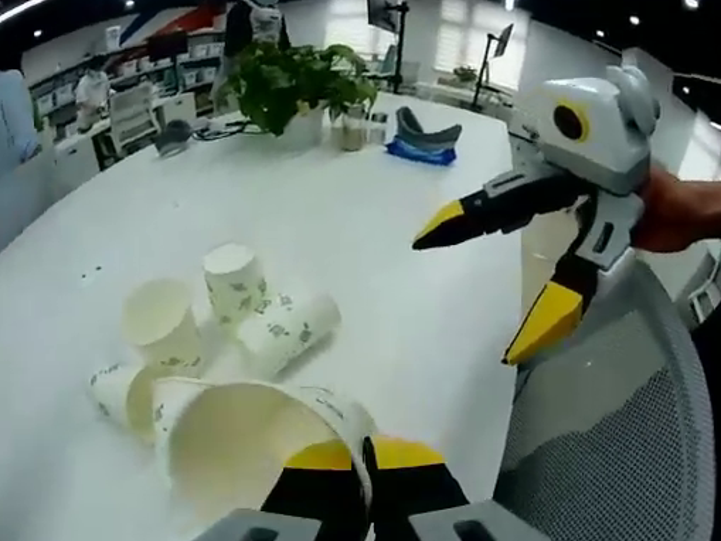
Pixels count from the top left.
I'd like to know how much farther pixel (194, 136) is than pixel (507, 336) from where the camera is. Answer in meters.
0.540 meters.
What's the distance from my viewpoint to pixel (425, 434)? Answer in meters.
0.233 meters.
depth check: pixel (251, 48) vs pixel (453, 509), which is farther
Pixel (251, 48).
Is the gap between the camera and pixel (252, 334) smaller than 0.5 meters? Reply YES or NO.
YES.
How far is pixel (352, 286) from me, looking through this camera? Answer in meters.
0.365 meters.
